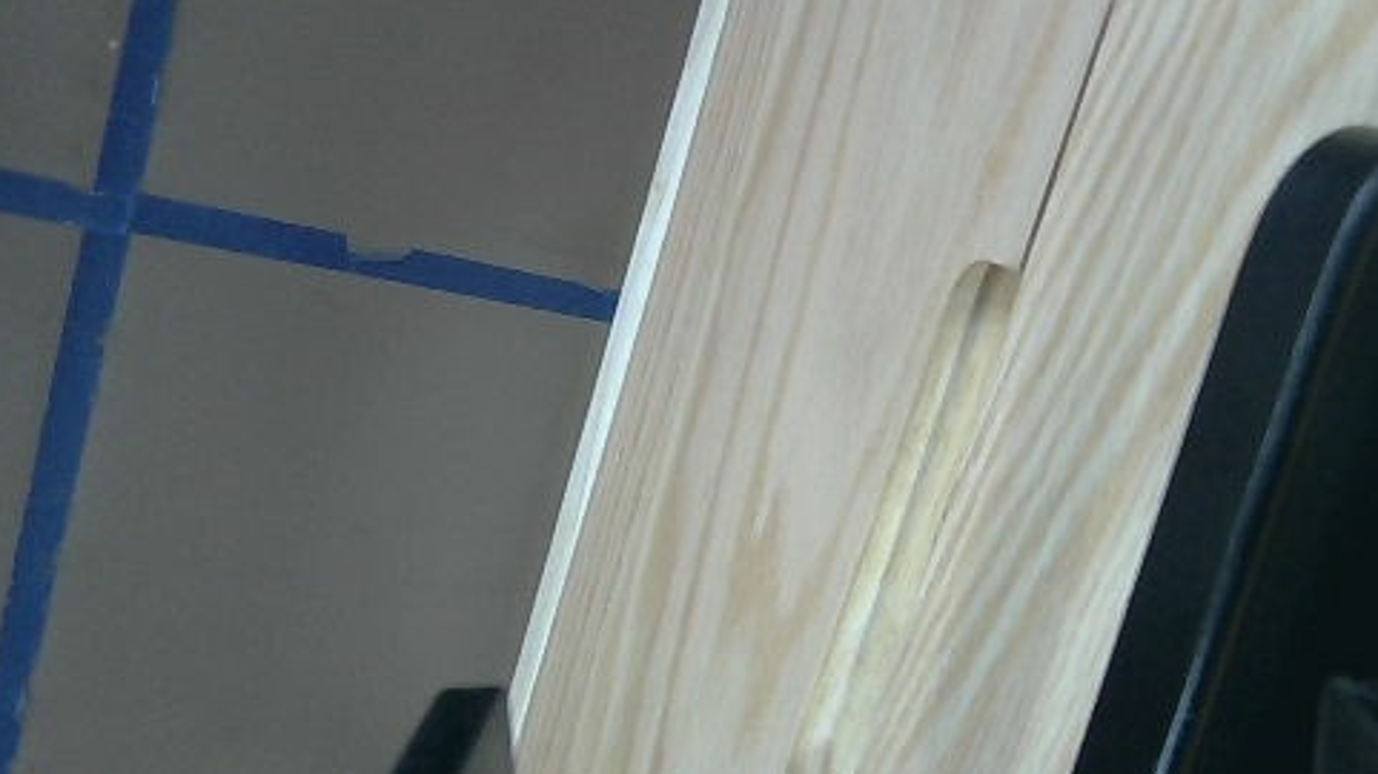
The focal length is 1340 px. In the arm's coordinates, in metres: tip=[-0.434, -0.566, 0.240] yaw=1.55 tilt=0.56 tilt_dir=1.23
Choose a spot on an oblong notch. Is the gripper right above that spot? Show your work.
Oblong notch: at (909, 548)
Spot straight below the gripper: (410, 267)
Offset right in the image ≈ 0.050 m
Offset up in the image ≈ -0.025 m
Image right, in the arm's axes = (cos(yaw), sin(yaw)) = (cos(1.55), sin(1.55)) = (0.021, 1.000)
Image up, in the arm's axes = (-sin(yaw), cos(yaw)) = (-1.000, 0.021)
Move = offset right * image right + offset up * image up = 0.050 * (0.021, 1.000) + (-0.025) * (-1.000, 0.021) = (0.026, 0.049) m
Goal = tip + move = (-0.434, -0.566) + (0.026, 0.049) = (-0.408, -0.517) m
Length of the move = sqrt(0.026^2 + 0.049^2) = 0.055 m
Lined up (within 0.02 m)? 0.055 >= 0.02, so no
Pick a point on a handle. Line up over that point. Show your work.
Handle: at (1250, 632)
Spot straight below the gripper: (410, 267)
Offset right in the image ≈ 0.032 m
Offset up in the image ≈ 0.013 m, after correcting for the viewing angle (in raw pixels, the point is below the landing spot)
Image right, in the arm's axes = (cos(yaw), sin(yaw)) = (cos(1.55), sin(1.55)) = (0.021, 1.000)
Image up, in the arm's axes = (-sin(yaw), cos(yaw)) = (-1.000, 0.021)
Move = offset right * image right + offset up * image up = 0.032 * (0.021, 1.000) + 0.013 * (-1.000, 0.021) = (-0.012, 0.032) m
Goal = tip + move = (-0.434, -0.566) + (-0.012, 0.032) = (-0.446, -0.534) m
Length of the move = sqrt((-0.012)^2 + 0.032^2) = 0.034 m
Lined up before moving (within 0.02 m)? 0.034 >= 0.02, so no
